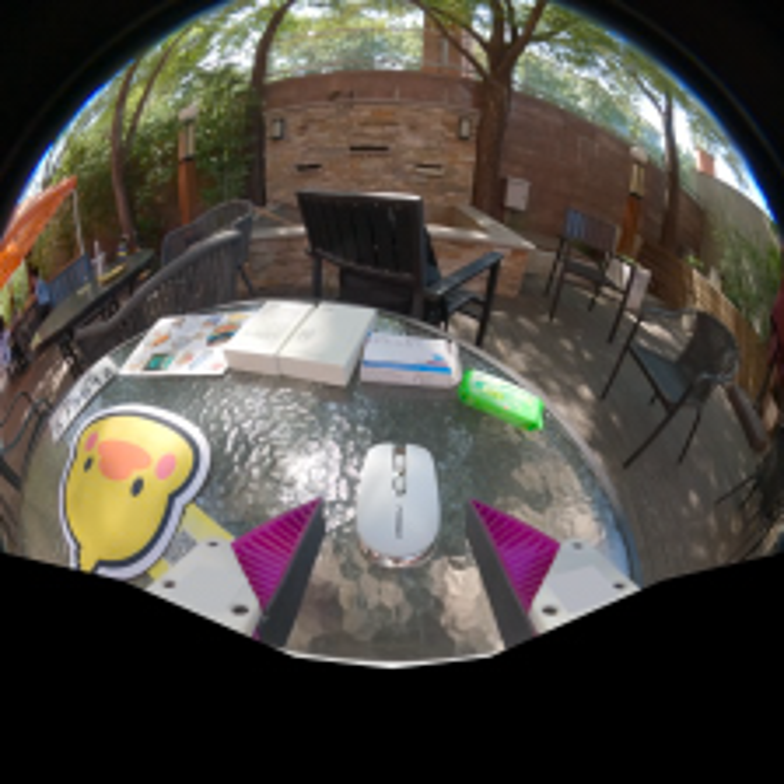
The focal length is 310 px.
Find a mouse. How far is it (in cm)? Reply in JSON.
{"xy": [397, 505], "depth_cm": 19.2}
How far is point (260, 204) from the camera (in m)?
3.074
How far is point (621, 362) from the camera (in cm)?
124.1
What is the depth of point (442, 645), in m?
0.141
